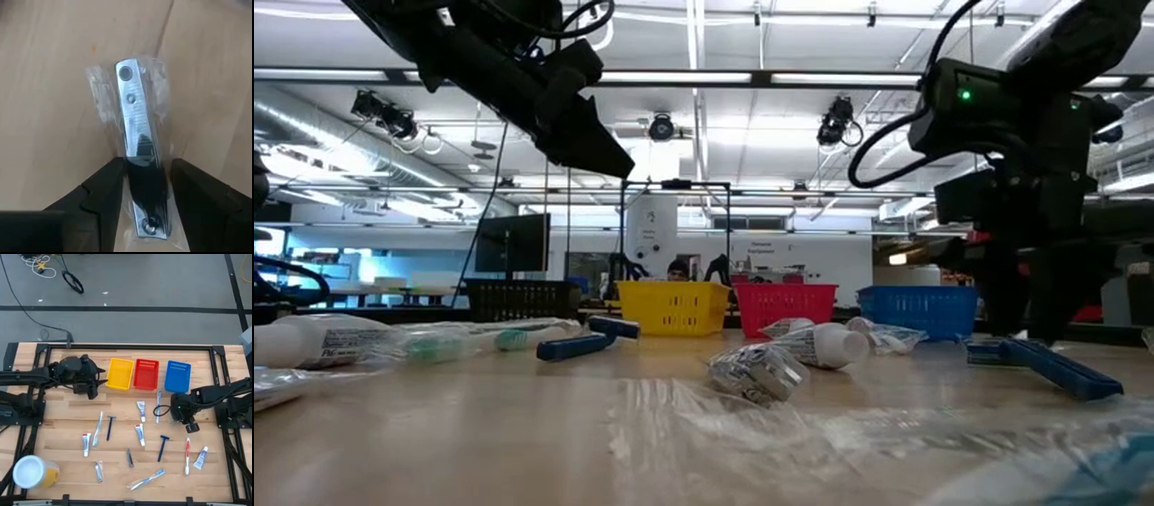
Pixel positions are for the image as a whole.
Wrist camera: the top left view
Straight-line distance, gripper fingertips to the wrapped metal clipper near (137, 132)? 0.020 metres
